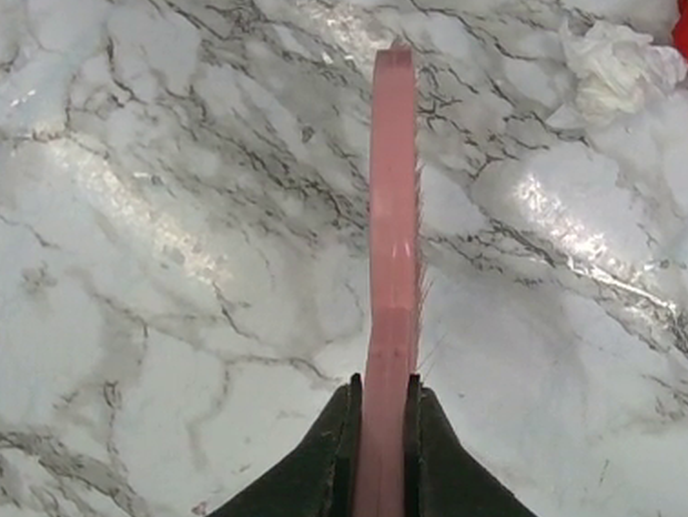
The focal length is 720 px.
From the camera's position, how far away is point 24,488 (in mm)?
354

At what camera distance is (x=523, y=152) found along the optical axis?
0.30 m

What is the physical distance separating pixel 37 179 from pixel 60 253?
0.03 metres

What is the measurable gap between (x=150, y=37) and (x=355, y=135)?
0.316 feet

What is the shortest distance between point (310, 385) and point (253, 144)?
0.11 metres

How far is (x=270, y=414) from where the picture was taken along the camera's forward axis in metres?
0.33

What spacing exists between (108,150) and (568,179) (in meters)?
0.20

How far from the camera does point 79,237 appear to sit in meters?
0.33

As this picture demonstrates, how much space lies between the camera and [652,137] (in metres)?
0.29

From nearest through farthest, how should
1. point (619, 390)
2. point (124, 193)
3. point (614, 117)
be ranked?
point (614, 117)
point (619, 390)
point (124, 193)

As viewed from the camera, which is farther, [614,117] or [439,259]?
[439,259]

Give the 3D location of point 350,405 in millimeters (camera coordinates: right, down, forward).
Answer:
(1, 28, 137)

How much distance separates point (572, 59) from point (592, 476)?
0.18 meters

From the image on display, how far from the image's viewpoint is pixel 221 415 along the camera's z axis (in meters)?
0.34

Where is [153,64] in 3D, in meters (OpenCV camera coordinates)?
(-0.080, -0.082, 0.320)

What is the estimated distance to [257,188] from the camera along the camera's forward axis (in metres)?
0.32

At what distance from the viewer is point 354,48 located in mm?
307

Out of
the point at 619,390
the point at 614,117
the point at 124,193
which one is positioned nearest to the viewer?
the point at 614,117

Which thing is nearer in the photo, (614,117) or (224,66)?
(614,117)

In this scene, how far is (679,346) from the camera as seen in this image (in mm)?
302

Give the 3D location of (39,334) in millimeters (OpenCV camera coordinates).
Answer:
(-140, 35, 343)

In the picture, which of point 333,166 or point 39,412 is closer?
point 333,166

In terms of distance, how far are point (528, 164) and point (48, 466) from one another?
266 millimetres
